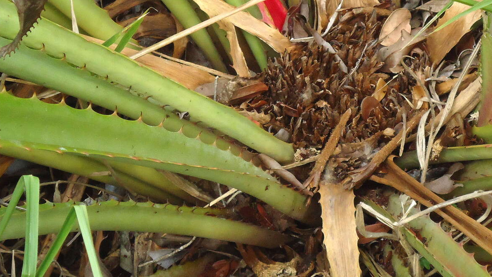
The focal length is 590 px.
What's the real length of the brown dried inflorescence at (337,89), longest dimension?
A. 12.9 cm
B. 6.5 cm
A.
